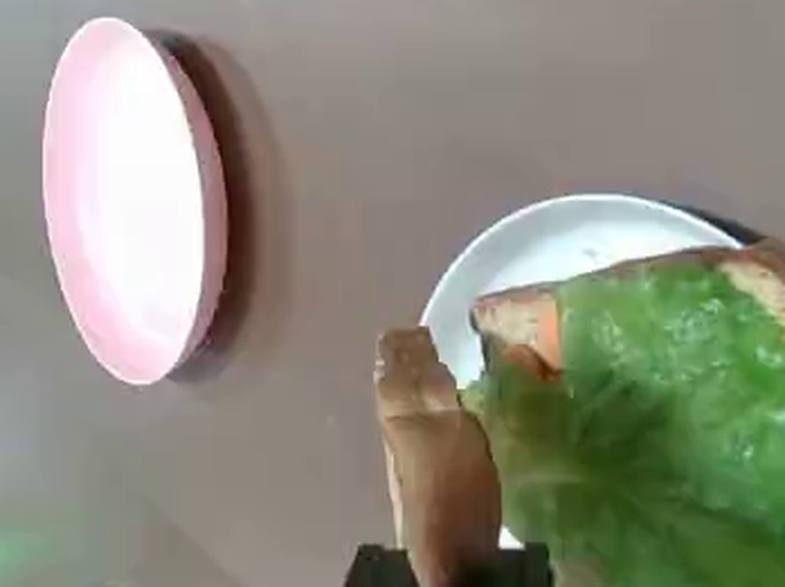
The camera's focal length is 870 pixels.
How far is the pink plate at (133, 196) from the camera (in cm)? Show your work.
Real span ≈ 19.3 cm
Edge pixels: (120, 21), (150, 382)
Span in the image = sqrt((150 - 120)^2 + (382 - 21)^2) = 362 px
Depth = focal length * real span / span in the image = 870 * 19.3 / 362 = 46.4 cm
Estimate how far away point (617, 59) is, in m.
0.275
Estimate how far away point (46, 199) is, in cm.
54.0
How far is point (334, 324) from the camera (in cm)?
39.7
